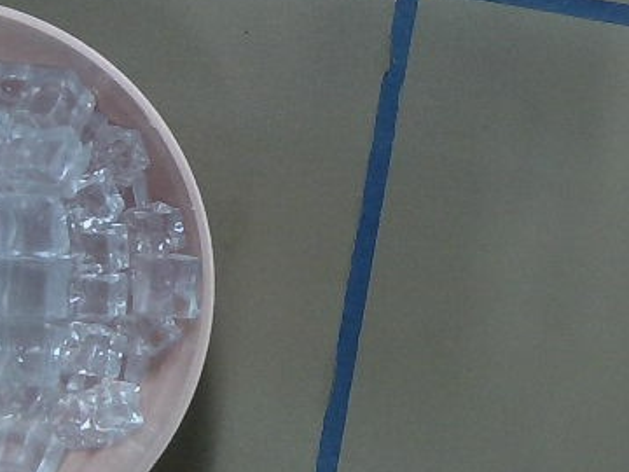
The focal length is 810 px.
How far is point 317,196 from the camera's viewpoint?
378 millimetres

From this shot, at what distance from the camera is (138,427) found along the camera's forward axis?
1.073ft

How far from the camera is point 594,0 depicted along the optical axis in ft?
1.23

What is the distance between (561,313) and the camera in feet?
1.24

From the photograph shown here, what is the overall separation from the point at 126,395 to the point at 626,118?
10.13 inches

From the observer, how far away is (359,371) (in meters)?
0.38

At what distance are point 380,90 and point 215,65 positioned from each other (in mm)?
78

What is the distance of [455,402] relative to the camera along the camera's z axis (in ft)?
1.24

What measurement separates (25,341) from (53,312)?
1.6cm

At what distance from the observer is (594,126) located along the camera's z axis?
375 millimetres

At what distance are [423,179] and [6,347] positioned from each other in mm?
194

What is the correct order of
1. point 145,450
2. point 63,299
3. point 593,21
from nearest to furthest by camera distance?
1. point 145,450
2. point 63,299
3. point 593,21

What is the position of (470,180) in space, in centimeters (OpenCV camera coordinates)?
(7.4, -2.6, 37.7)

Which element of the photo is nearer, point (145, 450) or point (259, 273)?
point (145, 450)

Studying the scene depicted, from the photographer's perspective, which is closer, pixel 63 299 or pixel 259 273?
pixel 63 299

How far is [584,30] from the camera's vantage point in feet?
1.23

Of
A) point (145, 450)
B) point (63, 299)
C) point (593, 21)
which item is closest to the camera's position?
point (145, 450)

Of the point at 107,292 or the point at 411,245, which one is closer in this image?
the point at 107,292

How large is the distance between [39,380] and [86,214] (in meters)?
0.07

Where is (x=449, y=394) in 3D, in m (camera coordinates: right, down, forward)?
(0.064, 0.074, 0.378)

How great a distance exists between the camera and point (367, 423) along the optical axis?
1.242 feet

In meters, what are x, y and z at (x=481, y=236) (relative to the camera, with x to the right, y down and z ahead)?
(0.079, 0.000, 0.377)

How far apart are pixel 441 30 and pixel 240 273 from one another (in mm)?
148
